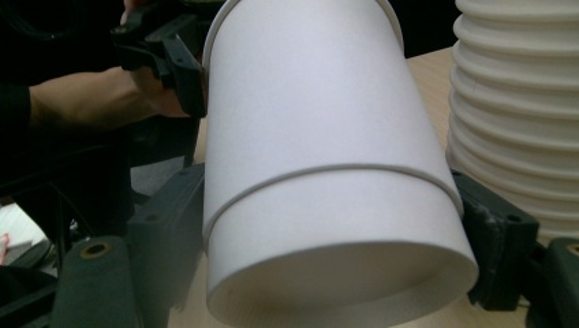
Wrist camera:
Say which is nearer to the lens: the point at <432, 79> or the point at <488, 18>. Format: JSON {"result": "point at <488, 18>"}
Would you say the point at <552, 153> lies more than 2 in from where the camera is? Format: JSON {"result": true}
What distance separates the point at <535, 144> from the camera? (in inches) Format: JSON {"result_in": 4.6}
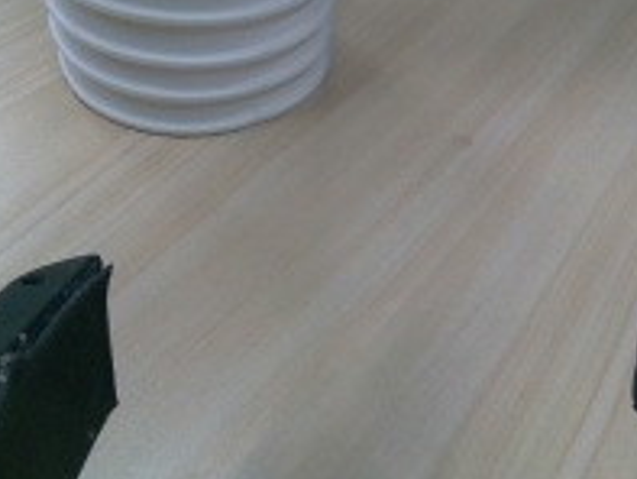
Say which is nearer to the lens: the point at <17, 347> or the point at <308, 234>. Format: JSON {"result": "point at <17, 347>"}
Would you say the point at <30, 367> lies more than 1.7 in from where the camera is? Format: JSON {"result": true}
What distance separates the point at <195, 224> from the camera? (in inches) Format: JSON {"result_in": 7.1}
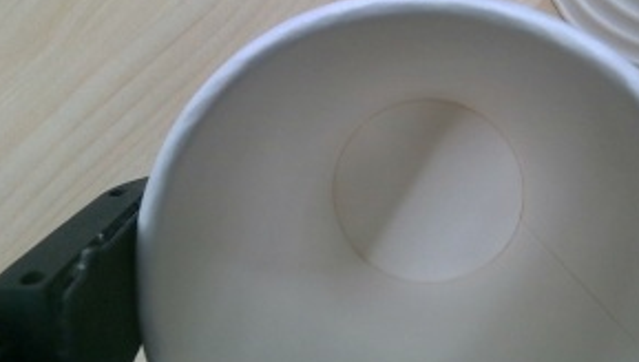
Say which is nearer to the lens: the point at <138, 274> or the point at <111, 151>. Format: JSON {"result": "point at <138, 274>"}
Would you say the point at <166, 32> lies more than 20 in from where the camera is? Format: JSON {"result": false}
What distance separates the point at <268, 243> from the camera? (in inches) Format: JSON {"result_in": 4.0}
